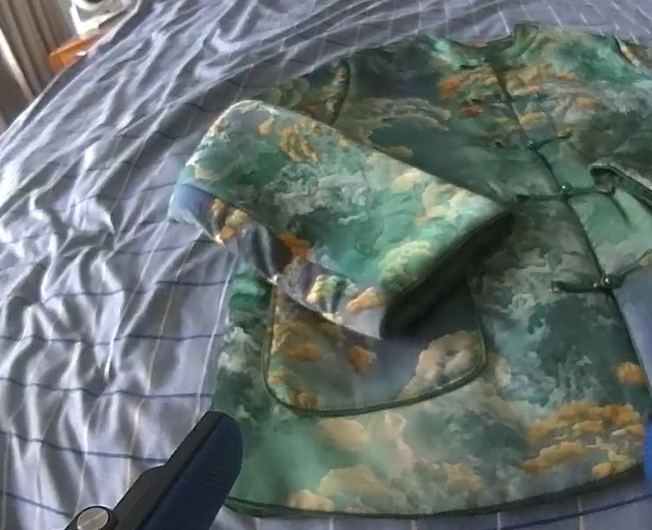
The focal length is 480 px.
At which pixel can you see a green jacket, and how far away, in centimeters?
(522, 264), 30.7 centimeters

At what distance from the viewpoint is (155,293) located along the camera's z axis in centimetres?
40.3

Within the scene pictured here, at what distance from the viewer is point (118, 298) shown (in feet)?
1.359

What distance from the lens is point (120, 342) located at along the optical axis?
0.379m

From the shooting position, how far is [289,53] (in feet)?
2.240

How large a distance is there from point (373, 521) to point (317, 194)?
0.251 metres

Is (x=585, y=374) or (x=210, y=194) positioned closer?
(x=585, y=374)

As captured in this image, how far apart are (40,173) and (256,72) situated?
36.2 cm

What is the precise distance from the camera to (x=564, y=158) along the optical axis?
38.3cm

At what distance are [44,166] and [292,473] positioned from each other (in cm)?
64.0

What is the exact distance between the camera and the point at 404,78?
0.554m

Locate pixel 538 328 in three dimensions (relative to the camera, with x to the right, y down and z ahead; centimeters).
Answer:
(12.9, 3.9, 27.1)

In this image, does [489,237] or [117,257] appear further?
[117,257]

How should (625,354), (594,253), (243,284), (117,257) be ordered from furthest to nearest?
(117,257) > (243,284) > (594,253) > (625,354)

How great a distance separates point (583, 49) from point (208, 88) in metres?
0.513

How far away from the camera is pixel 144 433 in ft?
1.037

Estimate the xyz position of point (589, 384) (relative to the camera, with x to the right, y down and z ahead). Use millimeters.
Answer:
(148, 69, 238)

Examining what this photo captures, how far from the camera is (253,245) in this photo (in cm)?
34.9
